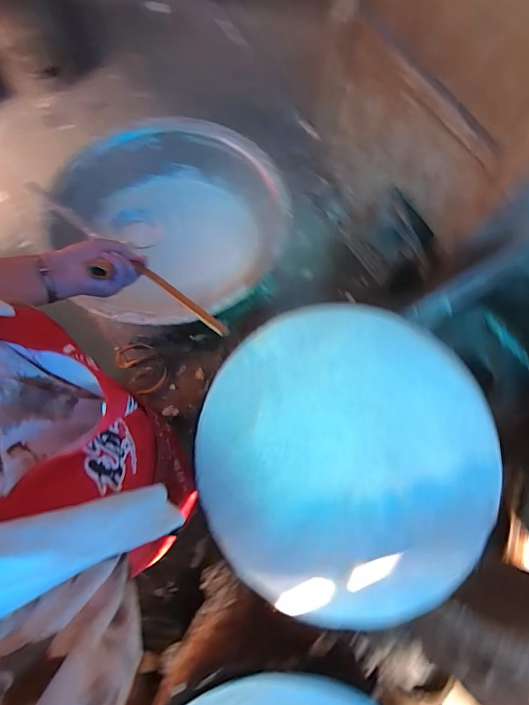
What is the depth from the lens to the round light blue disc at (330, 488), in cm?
48.3
